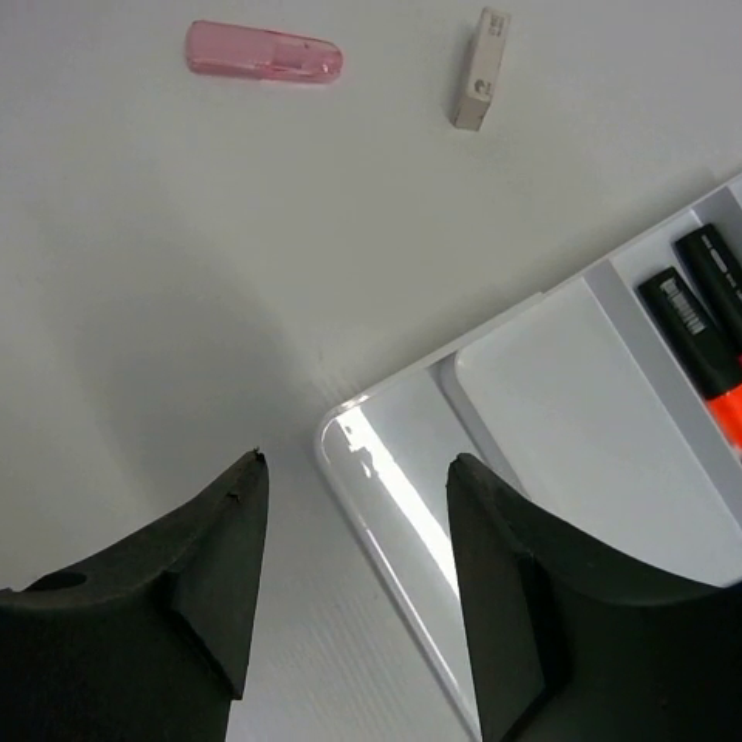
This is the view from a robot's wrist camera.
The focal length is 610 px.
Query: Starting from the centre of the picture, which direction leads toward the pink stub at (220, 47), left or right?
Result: left
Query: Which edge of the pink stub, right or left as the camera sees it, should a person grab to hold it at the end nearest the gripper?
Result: right
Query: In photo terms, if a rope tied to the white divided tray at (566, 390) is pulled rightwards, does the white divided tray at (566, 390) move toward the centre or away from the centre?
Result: away from the centre
